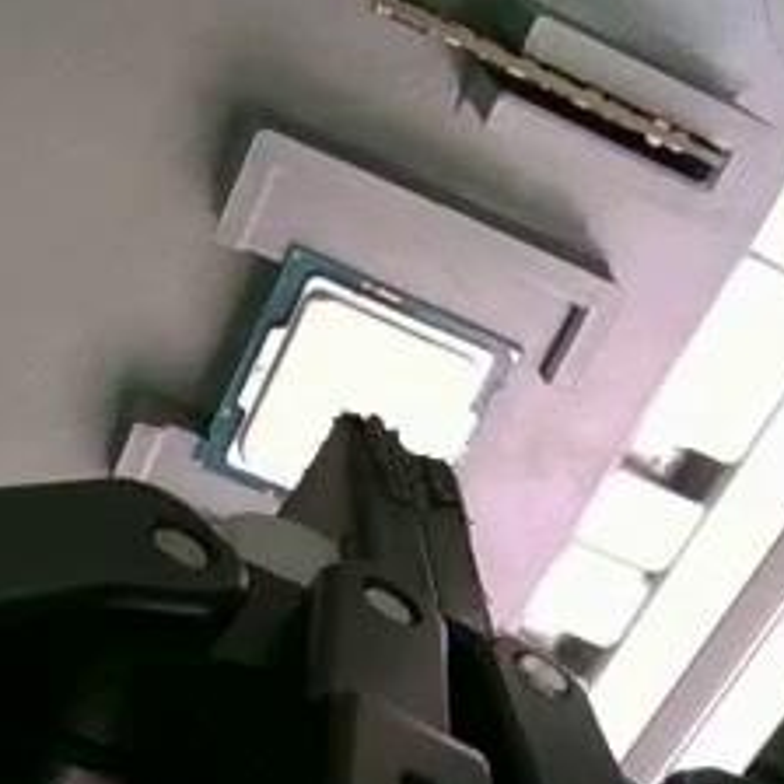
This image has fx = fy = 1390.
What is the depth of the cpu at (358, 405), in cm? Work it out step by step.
Physical span ≈ 3.6 cm
Opposite edges: (241, 350), (459, 453)
Apparent span = √((459 - 241)² + (453 - 350)²) = 241 px
Distance = focal length × physical span / apparent span = 1390 × 3.6 / 241 = 20.8 cm
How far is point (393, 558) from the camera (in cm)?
13.9
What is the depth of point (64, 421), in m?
0.22
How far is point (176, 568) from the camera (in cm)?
11.3
